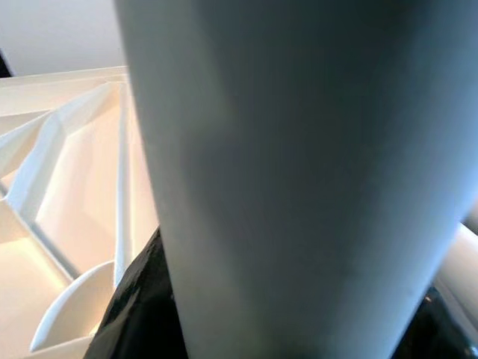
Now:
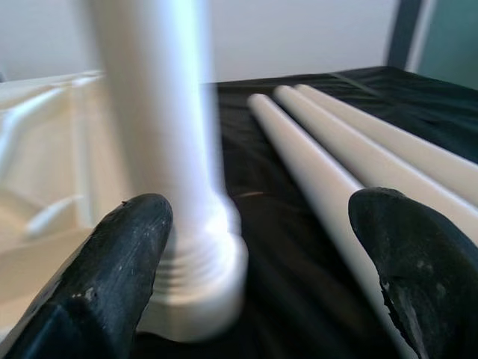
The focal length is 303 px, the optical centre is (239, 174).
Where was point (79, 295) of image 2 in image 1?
on the gripper
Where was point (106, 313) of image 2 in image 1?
on the gripper
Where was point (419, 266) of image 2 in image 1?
on the gripper
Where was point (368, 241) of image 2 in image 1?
on the gripper
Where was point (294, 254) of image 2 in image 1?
hidden
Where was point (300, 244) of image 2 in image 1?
hidden
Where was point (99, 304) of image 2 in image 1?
on the gripper
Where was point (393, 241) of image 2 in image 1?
on the gripper
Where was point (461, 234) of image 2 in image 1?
on the gripper
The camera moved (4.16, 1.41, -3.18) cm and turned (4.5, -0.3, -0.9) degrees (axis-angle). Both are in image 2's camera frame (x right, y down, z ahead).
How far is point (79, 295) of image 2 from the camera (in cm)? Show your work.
Same point in image 1: it moves with the camera, so can't triangulate
Depth ≈ 5.6 cm
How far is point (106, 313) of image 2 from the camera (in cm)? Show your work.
Same point in image 1: it moves with the camera, so can't triangulate
Depth ≈ 6.0 cm
